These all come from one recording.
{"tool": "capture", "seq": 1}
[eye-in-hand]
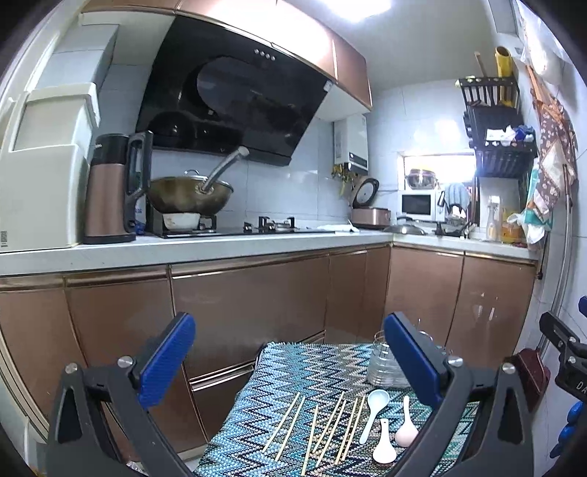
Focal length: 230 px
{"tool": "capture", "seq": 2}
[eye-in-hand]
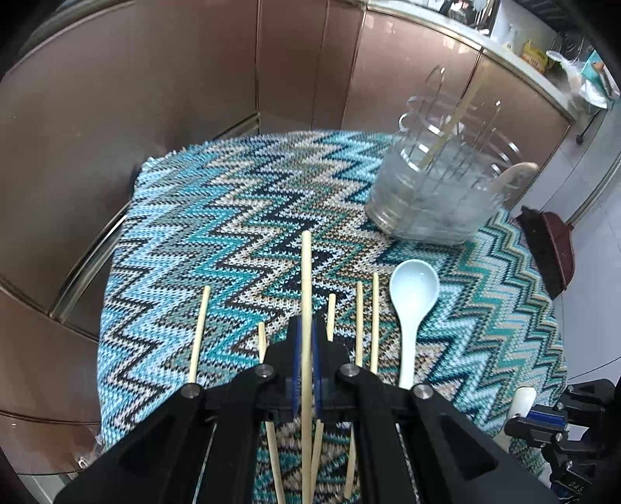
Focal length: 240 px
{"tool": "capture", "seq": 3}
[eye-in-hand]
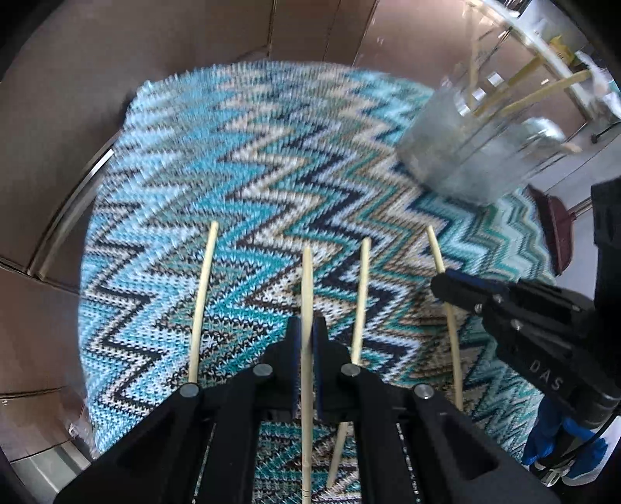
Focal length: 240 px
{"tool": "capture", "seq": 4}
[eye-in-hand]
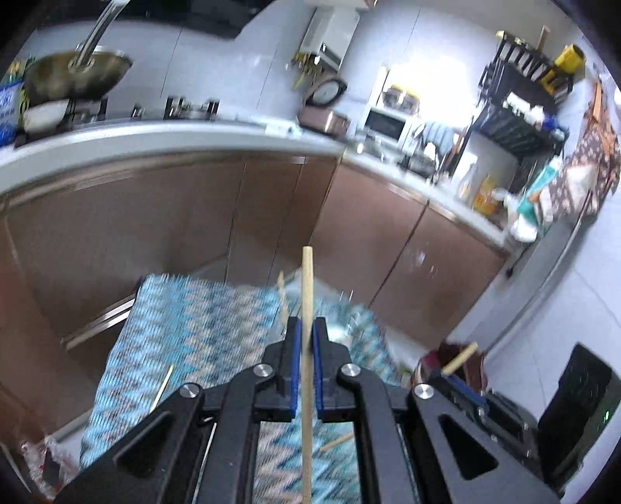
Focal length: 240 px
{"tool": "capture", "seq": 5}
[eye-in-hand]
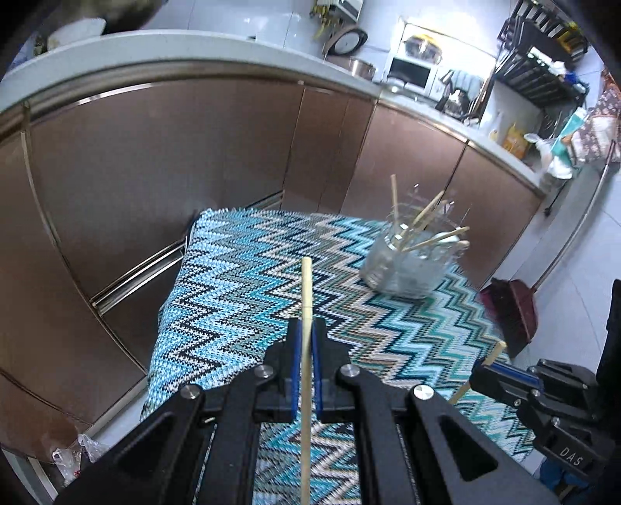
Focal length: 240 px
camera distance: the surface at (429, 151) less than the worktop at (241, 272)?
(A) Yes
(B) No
B
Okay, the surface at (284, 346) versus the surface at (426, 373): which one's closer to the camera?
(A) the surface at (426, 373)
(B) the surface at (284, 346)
B
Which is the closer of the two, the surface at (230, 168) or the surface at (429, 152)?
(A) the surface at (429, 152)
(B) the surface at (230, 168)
B
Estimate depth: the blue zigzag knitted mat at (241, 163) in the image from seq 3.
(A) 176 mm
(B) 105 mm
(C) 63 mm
A
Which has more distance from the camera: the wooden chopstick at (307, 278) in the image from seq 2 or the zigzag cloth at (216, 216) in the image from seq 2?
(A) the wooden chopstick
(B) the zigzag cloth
B
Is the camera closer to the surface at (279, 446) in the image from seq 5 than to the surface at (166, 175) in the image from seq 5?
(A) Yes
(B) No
A
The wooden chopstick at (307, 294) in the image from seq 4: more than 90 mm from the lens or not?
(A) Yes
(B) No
A
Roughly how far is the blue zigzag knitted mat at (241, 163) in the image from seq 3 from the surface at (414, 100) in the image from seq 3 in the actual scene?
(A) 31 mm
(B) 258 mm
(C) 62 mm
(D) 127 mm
B
